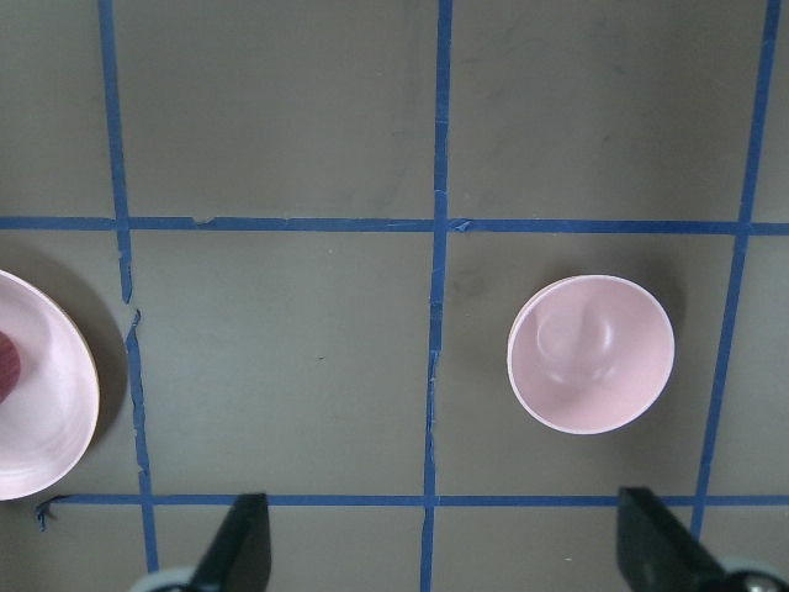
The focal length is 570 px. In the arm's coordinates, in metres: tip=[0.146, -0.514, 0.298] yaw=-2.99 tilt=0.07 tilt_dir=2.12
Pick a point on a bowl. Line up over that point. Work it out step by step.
Bowl: pixel (51, 410)
Spot straight below the gripper: (405, 310)
Offset right in the image ≈ -0.288 m
Offset up in the image ≈ -0.075 m
Image right, in the arm's axes = (cos(yaw), sin(yaw)) = (cos(-2.99), sin(-2.99)) = (-0.989, -0.151)
Image up, in the arm's axes = (-sin(yaw), cos(yaw)) = (0.151, -0.989)
Move = offset right × image right + offset up × image up = -0.288 × (-0.989, -0.151) + (-0.075) × (0.151, -0.989) = (0.274, 0.118) m
Goal = tip + move = (0.146, -0.514) + (0.274, 0.118) = (0.420, -0.396) m
Distance to move = √(0.274² + 0.118²) = 0.298 m
Lined up to begin with (within 0.02 m)? 0.298 ≥ 0.02, so no
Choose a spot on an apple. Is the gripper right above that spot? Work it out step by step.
Apple: pixel (9, 357)
Spot straight below the gripper: (405, 310)
Offset right in the image ≈ -0.301 m
Offset up in the image ≈ -0.026 m
Image right, in the arm's axes = (cos(yaw), sin(yaw)) = (cos(-2.99), sin(-2.99)) = (-0.989, -0.151)
Image up, in the arm's axes = (-sin(yaw), cos(yaw)) = (0.151, -0.989)
Move = offset right × image right + offset up × image up = -0.301 × (-0.989, -0.151) + (-0.026) × (0.151, -0.989) = (0.294, 0.071) m
Goal = tip + move = (0.146, -0.514) + (0.294, 0.071) = (0.440, -0.443) m
Distance to move = √(0.294² + 0.071²) = 0.302 m
Lined up (within 0.02 m)? 0.302 ≥ 0.02, so no
